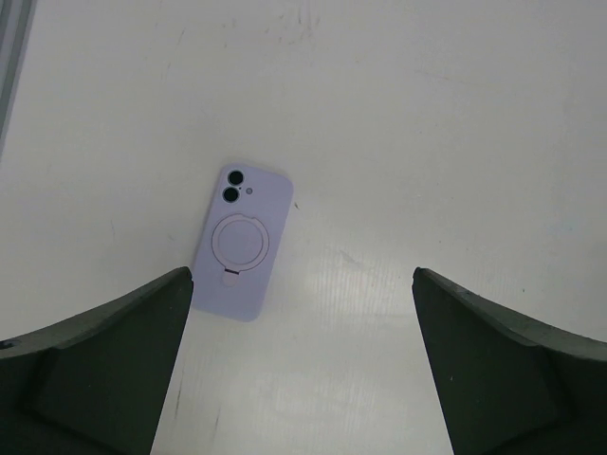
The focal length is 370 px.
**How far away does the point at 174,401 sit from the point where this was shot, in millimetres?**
It's about 357 mm away.

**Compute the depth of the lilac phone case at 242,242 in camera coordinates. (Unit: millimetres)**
374 mm, roughly.

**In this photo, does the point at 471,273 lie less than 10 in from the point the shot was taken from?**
no

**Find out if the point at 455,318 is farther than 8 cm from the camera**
yes

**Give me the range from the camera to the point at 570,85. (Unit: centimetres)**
It's roughly 42.6 cm from the lens.

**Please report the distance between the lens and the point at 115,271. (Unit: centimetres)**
Maybe 36.0 cm.

